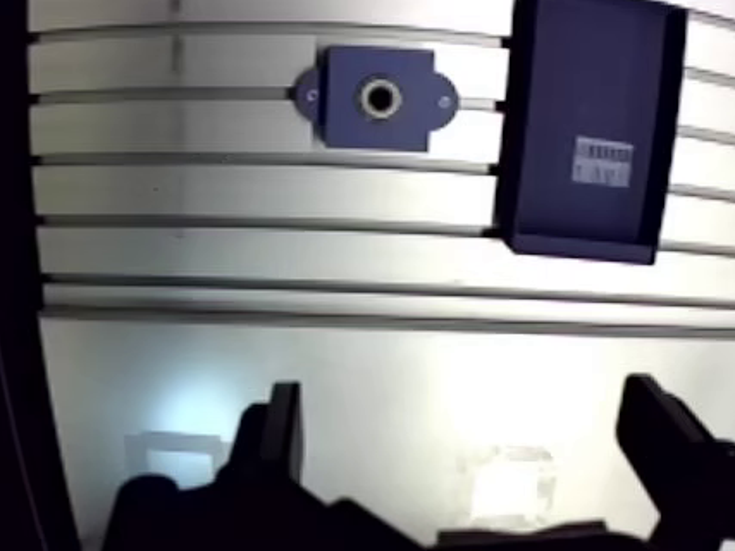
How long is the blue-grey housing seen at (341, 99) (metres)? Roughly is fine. That's around 0.12 m.
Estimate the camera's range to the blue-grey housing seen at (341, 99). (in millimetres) Roughly 446 mm.
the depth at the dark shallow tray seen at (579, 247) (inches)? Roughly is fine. 19 in from the camera.
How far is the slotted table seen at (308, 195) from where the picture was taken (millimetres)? I'd say 496 mm.
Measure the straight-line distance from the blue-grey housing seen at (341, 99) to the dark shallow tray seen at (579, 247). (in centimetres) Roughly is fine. I'd say 21 cm.
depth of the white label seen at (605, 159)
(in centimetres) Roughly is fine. I'd estimate 48 cm.
